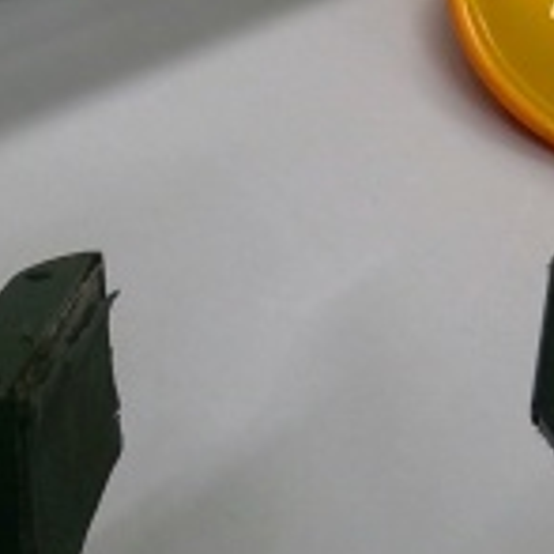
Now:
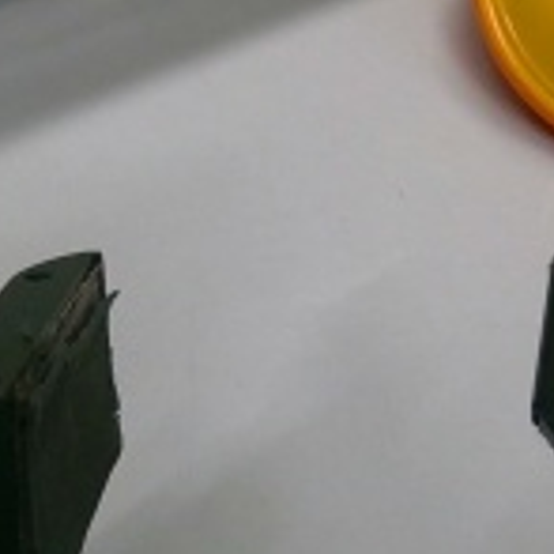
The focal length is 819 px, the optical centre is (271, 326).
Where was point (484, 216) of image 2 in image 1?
[460, 220]
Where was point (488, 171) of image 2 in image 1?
[464, 174]
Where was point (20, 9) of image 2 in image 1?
out of view
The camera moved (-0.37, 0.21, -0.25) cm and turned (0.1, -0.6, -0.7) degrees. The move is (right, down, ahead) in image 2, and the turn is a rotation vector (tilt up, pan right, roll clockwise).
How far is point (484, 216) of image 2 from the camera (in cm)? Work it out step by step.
In image 1: (460, 220)
Lens distortion: small
With the camera's turn undone = (460, 220) rotated by (-0.1, 0.6, 0.7) degrees = (470, 224)
Shift in x = 470 - 484 = -14 px
Pixels from centre = 470 - 271 = 199 px
Depth = (focal length * move right - pixels from centre * move ahead) / shift = (819 * (-0.37) - 199 * (-0.25)) / (-14) = (-303.03 - (-49.75)) / (-14) = -253.28 / (-14) = 18.1 cm
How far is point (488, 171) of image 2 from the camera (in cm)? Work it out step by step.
In image 1: (464, 174)
Lens distortion: small
With the camera's turn undone = (464, 174) rotated by (-0.1, 0.6, 0.7) degrees = (475, 178)
Shift in x = 475 - 488 = -13 px
Pixels from centre = 475 - 271 = 204 px
Depth = (focal length * move right - pixels from centre * move ahead) / shift = (819 * (-0.37) - 204 * (-0.25)) / (-13) = (-303.03 - (-51)) / (-13) = -252.03 / (-13) = 19.4 cm
